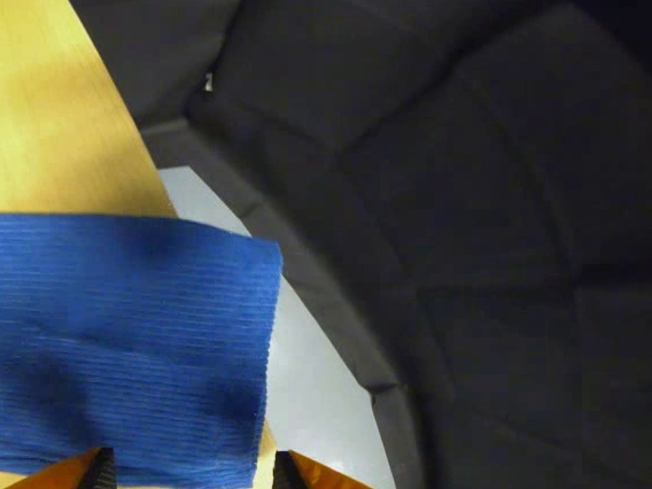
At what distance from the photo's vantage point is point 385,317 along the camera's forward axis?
0.760 meters

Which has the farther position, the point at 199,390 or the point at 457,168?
the point at 457,168

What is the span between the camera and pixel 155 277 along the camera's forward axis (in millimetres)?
132

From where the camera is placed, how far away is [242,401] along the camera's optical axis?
134 mm

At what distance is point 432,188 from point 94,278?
0.553 metres

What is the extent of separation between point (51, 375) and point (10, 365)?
19 mm

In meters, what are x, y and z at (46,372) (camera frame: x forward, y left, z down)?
(0.103, 0.106, 0.054)

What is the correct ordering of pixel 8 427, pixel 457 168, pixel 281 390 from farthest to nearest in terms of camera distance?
1. pixel 281 390
2. pixel 457 168
3. pixel 8 427

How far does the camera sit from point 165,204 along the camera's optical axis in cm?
14.9

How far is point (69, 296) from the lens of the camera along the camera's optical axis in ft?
0.379

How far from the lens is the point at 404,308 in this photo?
2.403ft

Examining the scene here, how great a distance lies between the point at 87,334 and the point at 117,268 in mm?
33

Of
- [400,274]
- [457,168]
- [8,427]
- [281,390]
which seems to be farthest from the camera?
[281,390]

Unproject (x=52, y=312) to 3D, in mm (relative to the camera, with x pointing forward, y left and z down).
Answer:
(111, 105, 27)

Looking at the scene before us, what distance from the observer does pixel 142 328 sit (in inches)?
4.86

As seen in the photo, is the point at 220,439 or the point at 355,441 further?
the point at 355,441

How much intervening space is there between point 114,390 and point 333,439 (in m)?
1.048

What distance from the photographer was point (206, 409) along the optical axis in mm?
126

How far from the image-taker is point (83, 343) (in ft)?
0.372

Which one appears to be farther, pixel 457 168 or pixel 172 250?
pixel 457 168

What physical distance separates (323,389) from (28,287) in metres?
0.996

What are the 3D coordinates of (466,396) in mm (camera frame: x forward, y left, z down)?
(692, -330, 327)

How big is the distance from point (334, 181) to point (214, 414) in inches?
23.38
